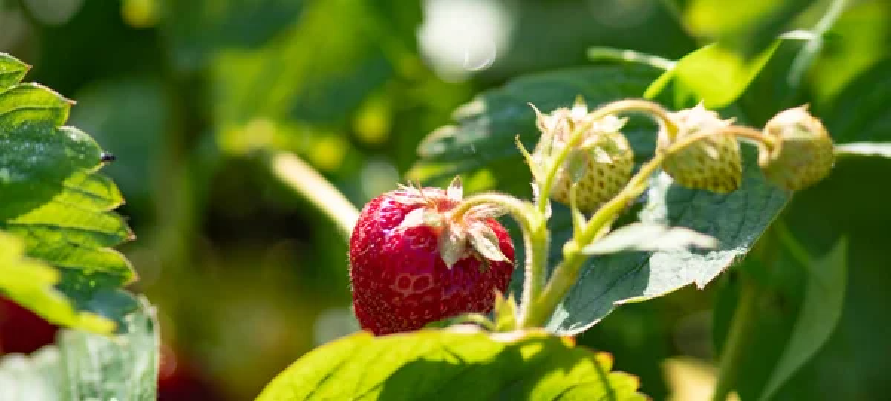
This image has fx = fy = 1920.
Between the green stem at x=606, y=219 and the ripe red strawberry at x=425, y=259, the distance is 1.3 in.
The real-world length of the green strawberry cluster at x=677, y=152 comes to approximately 1.9 in.
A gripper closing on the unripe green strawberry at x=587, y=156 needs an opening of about 0.6 in.
